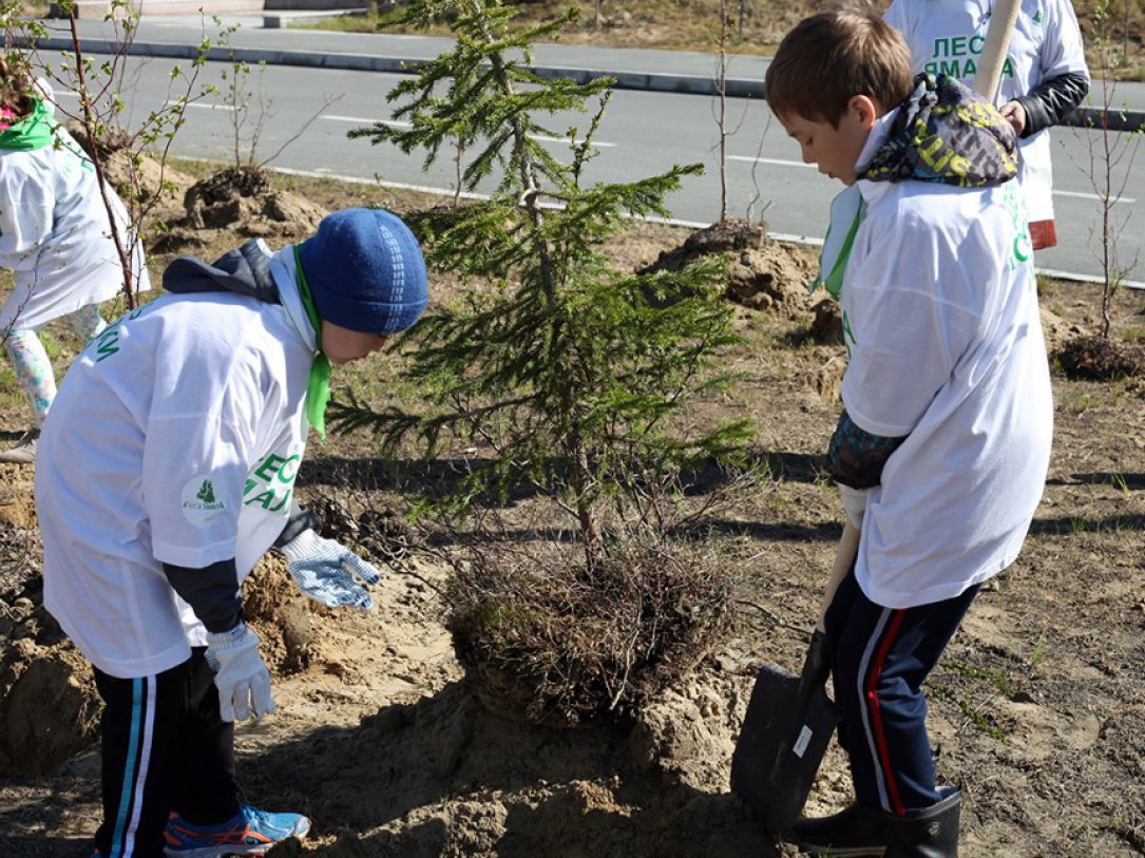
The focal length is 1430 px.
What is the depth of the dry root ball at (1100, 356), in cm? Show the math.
Edge pixels: (1056, 355), (1144, 360)
True size ~ 39.8 cm
Apparent size = sqrt((1144 - 1056)**2 + (360 - 355)**2) = 88 px
Distance from the camera = focal length * true size / apparent size = 1430 * 39.8 / 88 = 646.7 cm
